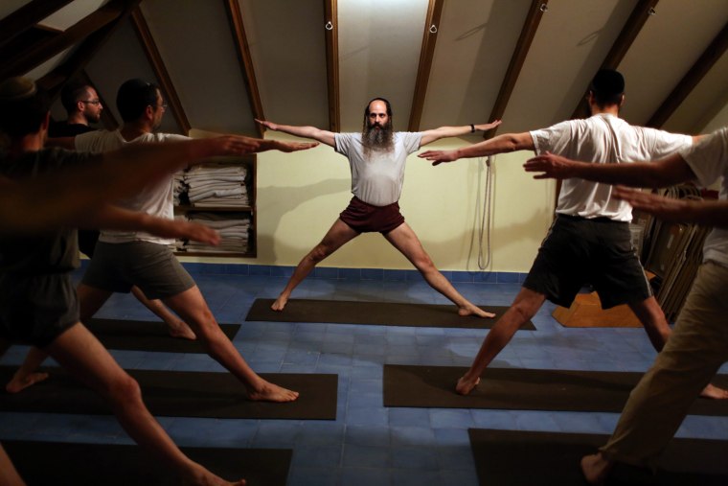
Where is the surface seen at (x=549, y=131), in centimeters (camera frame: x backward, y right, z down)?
(-252, 85, -51)

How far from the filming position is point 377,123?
388cm

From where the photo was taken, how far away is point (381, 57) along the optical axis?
4.12m

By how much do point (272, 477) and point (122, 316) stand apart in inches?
87.7

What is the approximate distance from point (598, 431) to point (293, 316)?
7.09 ft

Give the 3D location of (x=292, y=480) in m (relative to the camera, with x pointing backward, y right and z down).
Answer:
(-2.18, -0.28, 0.94)

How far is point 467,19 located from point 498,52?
37 centimetres

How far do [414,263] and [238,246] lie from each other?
1911mm

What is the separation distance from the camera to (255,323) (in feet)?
12.7

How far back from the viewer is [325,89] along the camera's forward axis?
4.41 metres

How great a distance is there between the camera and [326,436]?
2.48 meters

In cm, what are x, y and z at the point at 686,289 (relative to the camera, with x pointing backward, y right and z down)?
(-389, 228, 33)

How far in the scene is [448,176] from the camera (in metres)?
4.91

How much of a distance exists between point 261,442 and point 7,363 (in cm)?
173

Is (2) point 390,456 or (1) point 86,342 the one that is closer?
(1) point 86,342

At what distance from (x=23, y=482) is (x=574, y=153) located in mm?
2543

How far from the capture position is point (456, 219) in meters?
4.97

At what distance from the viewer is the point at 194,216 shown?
512 centimetres

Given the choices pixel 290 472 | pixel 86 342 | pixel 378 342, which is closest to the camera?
pixel 86 342

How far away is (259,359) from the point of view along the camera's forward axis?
328 centimetres

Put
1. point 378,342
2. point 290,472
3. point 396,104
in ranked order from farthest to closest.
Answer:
point 396,104, point 378,342, point 290,472

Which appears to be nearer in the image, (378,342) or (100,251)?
(100,251)

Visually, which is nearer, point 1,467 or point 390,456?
point 1,467
